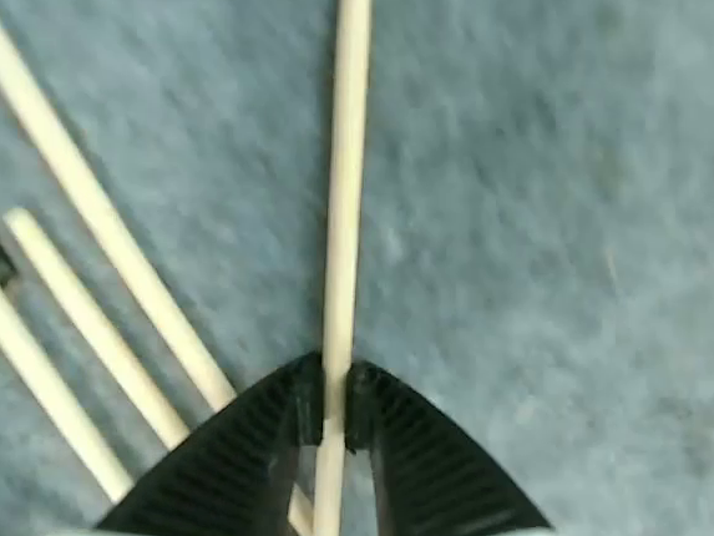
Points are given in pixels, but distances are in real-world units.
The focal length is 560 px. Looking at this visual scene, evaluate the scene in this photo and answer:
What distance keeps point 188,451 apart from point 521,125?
82mm

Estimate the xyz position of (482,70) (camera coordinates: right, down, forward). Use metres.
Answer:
(0.023, -0.036, 0.101)

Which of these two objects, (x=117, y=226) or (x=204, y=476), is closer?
(x=204, y=476)

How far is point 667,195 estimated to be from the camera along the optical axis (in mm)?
106

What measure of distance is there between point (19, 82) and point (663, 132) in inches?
4.66

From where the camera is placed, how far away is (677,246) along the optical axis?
4.29 inches

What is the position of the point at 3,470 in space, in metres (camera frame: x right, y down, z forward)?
(-0.081, 0.046, 0.130)

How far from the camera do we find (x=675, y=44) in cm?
9.9

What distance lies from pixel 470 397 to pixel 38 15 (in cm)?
11.1

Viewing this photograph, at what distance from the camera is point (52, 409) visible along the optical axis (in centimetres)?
12.0

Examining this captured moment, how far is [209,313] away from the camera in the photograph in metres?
0.117

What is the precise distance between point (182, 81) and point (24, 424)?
0.083m

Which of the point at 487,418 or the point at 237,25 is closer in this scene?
the point at 237,25

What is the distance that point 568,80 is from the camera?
10.1 centimetres

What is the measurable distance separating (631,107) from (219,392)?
3.88 inches

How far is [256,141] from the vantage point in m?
0.107

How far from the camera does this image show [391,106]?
10.4cm

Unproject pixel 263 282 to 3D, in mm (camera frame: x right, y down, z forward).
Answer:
(-19, 3, 115)

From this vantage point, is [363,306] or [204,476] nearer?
[204,476]

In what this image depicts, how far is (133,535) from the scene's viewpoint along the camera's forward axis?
0.078m

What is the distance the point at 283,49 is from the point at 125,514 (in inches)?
3.14
